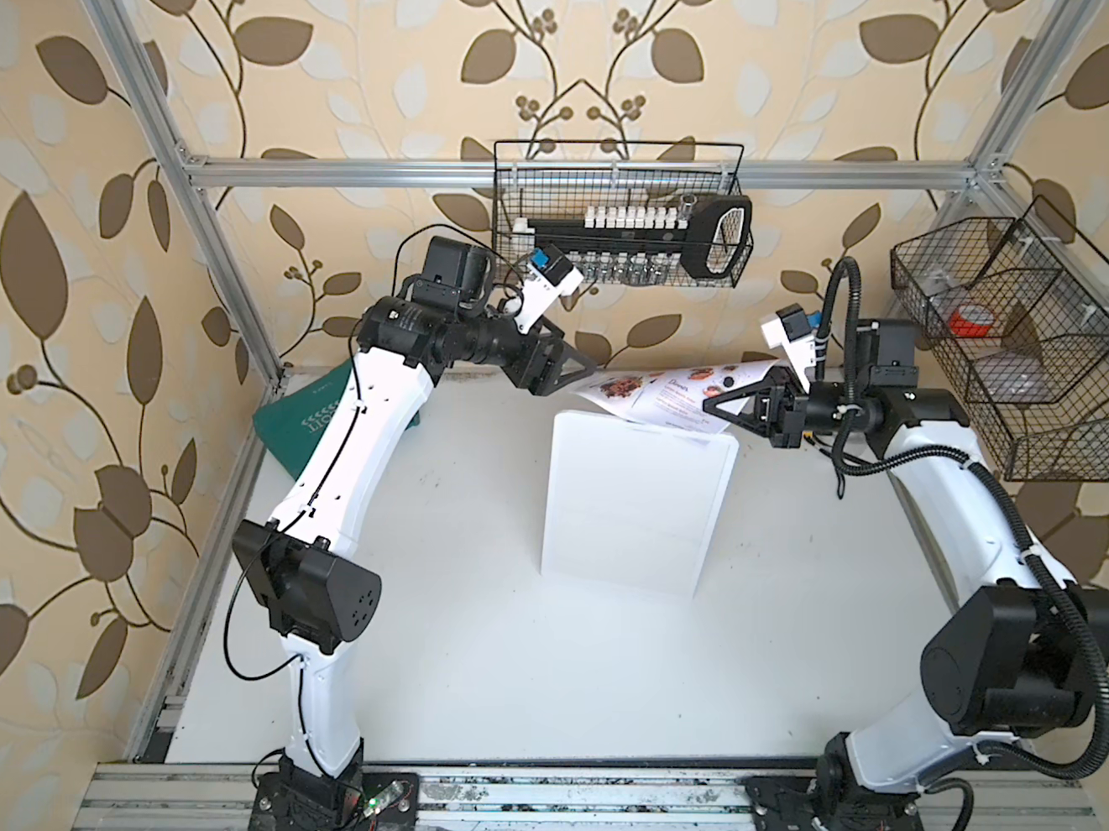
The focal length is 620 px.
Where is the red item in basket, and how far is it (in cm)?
(966, 320), 82.1 cm
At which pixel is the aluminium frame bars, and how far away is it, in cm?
(984, 173), 90.5 cm
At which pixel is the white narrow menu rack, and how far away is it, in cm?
(604, 479), 78.1 cm
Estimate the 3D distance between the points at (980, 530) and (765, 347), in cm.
27.1
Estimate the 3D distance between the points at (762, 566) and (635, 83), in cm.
73.7
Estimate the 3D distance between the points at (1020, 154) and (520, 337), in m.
0.797
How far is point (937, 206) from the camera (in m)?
0.989
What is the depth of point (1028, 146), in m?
0.868
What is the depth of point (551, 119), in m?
0.888
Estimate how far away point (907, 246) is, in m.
0.855
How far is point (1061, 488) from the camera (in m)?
0.777
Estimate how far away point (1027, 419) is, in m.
0.860
